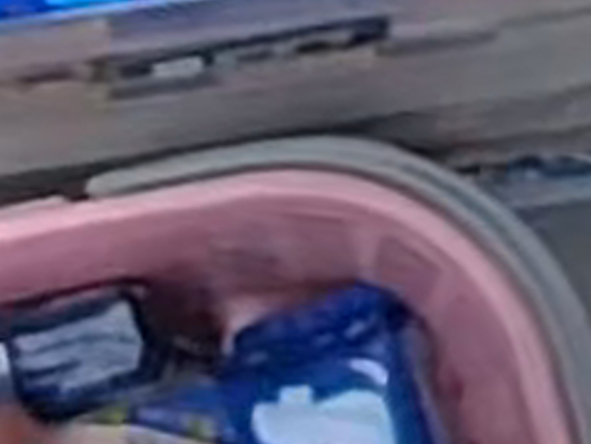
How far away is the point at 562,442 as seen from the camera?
2.330 feet

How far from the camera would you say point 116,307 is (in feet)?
2.688

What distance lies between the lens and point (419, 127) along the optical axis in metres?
0.897

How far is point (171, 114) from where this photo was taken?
86.1 centimetres

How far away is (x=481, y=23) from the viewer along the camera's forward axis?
69.8 centimetres

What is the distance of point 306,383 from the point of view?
869 mm
